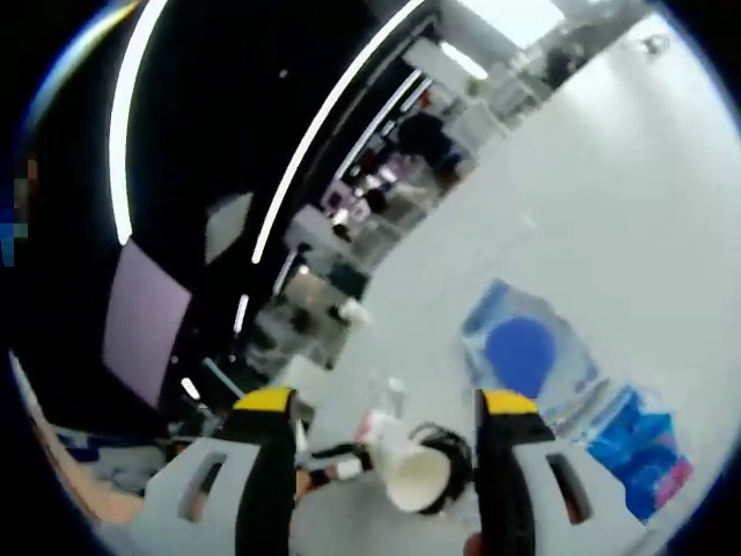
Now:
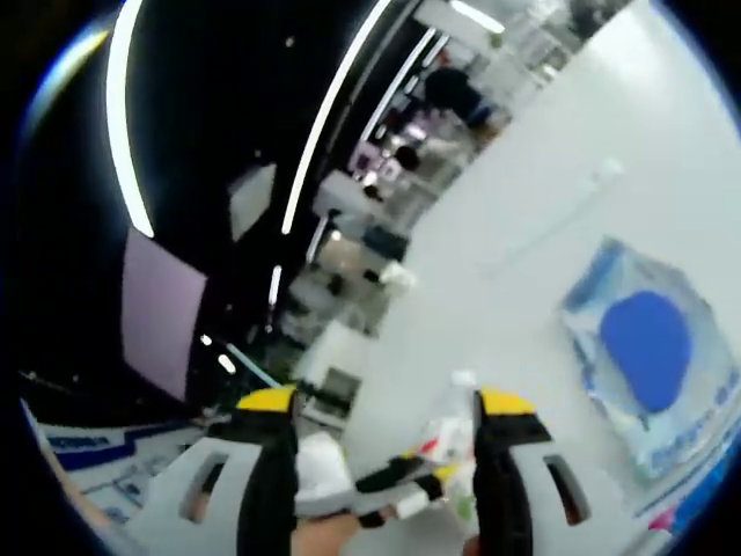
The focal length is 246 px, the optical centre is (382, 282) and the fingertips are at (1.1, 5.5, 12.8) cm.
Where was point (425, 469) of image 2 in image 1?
[360, 448]
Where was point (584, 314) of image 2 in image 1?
[475, 335]
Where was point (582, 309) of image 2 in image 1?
[475, 332]
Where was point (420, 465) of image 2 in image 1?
[358, 447]
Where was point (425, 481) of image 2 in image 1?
[359, 454]
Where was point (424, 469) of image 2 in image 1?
[360, 448]
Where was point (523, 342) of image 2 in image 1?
[436, 359]
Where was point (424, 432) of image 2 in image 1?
[362, 426]
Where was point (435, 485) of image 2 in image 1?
[366, 459]
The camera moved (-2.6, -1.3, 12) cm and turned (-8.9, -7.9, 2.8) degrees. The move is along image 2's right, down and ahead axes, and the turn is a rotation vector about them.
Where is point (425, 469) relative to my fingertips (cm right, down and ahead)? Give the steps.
Match in image 1: (360, 448)
Lens distortion: too large to triangulate
Estimated depth ≈ 21.3 cm
Right of the camera ≈ 4.8 cm
Down from the camera ≈ 20.9 cm
From the fingertips = (right, down, depth) - fingertips = (4.8, 20.9, 21.3) - (1.1, 5.5, 12.8) = (3.7, 15.4, 8.5) cm
Would closing now pinch that exact spot? no
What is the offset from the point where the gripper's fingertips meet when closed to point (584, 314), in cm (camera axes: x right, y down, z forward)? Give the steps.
Match in image 1: (475, 335)
Lens distortion: too large to triangulate
Estimated depth ≈ 18.1 cm
Right of the camera ≈ 19.9 cm
Down from the camera ≈ 3.2 cm
From the fingertips = (right, down, depth) - fingertips = (19.9, 3.2, 18.1) - (1.1, 5.5, 12.8) = (18.8, -2.3, 5.3) cm
Would closing now pinch that exact spot? no
